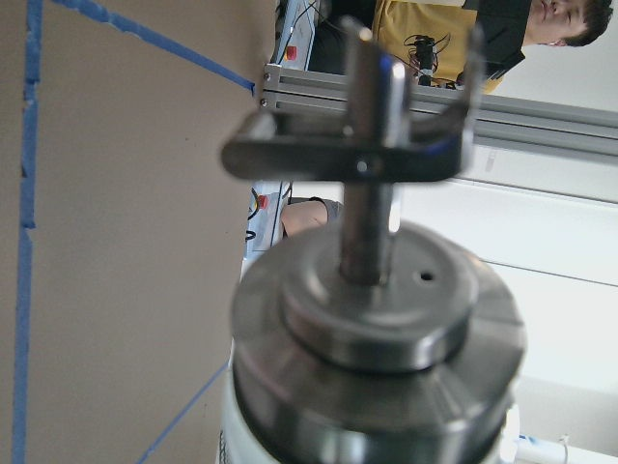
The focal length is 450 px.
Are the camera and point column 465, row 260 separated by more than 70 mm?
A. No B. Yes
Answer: B. Yes
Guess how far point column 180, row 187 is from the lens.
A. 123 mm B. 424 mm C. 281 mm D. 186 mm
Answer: B. 424 mm
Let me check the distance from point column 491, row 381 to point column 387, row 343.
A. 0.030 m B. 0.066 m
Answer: A. 0.030 m
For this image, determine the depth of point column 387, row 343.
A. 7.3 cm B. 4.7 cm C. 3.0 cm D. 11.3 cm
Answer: D. 11.3 cm
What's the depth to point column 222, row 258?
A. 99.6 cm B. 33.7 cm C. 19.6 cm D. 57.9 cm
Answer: D. 57.9 cm
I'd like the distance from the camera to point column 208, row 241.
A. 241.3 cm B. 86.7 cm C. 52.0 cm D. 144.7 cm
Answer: C. 52.0 cm
